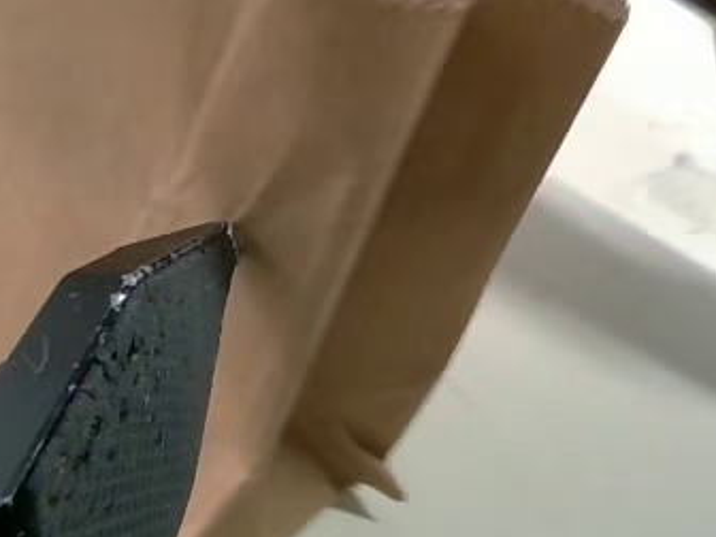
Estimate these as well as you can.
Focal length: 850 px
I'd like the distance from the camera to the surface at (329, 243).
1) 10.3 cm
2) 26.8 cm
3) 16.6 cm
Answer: 1) 10.3 cm
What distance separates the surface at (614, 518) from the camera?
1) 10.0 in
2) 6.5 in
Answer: 1) 10.0 in
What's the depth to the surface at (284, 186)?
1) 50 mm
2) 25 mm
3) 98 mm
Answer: 3) 98 mm
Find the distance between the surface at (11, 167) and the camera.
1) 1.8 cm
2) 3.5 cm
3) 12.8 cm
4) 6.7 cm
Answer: 3) 12.8 cm
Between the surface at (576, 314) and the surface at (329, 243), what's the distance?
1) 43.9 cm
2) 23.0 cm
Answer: 2) 23.0 cm
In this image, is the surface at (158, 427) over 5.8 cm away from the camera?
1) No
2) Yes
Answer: 2) Yes
